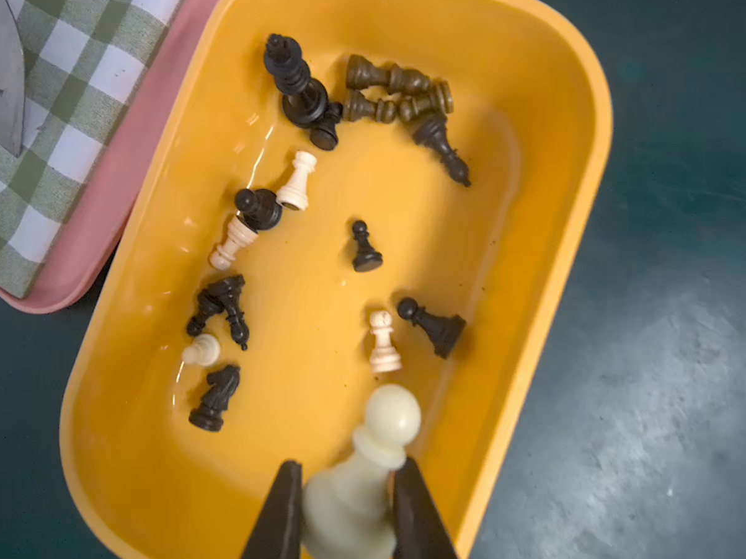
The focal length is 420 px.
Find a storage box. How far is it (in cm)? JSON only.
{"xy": [585, 88], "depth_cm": 15.3}
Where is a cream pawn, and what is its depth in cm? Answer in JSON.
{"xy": [350, 512], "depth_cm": 8.6}
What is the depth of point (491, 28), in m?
0.171
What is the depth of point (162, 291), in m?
0.194
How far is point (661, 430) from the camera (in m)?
0.195
